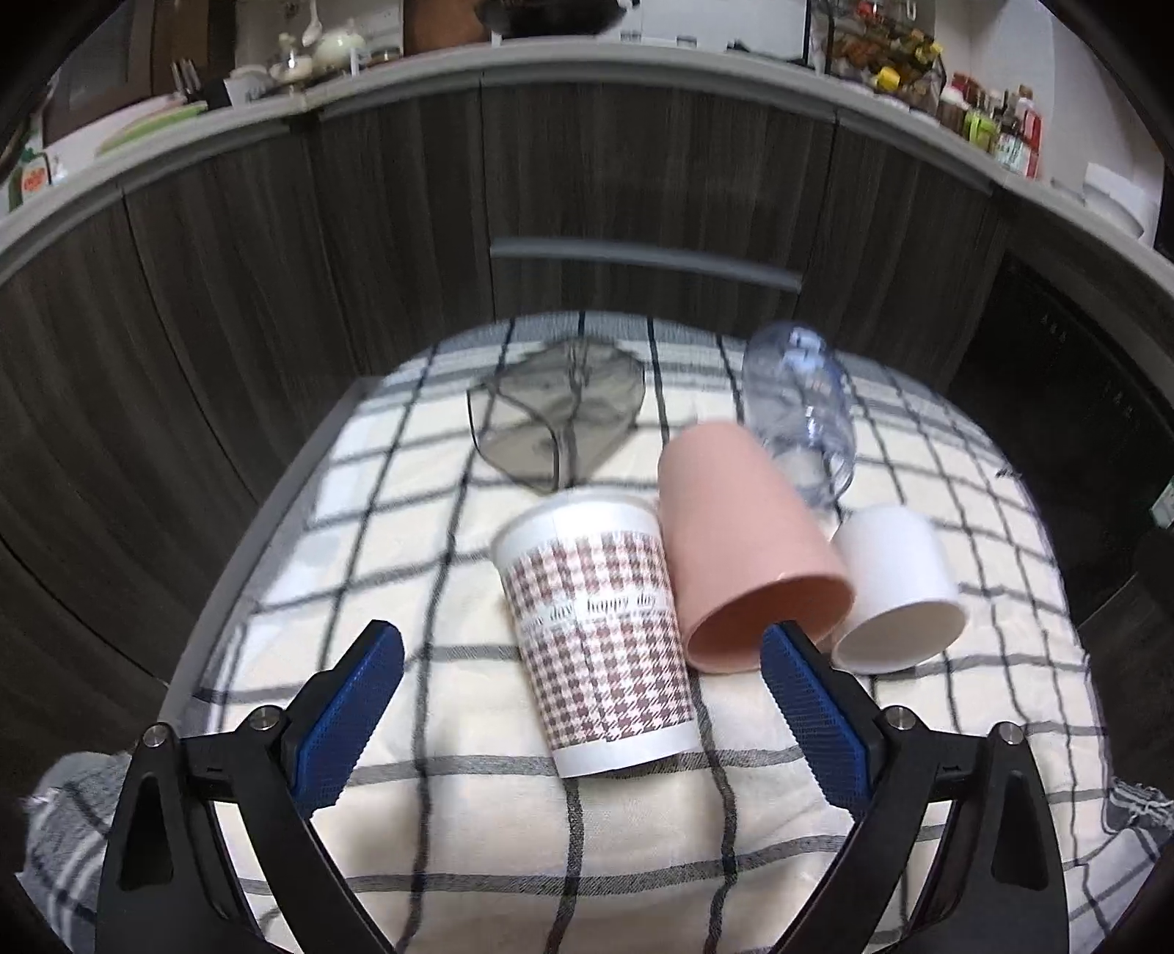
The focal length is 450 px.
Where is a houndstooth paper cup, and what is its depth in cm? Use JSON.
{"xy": [599, 635], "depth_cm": 14.0}
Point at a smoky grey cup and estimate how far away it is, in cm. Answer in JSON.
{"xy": [562, 419], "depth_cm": 23.7}
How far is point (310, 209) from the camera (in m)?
0.649
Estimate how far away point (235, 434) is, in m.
0.626
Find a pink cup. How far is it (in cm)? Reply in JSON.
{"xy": [749, 540], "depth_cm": 15.7}
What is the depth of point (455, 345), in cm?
36.9
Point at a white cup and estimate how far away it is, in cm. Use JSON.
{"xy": [896, 588], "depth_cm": 15.1}
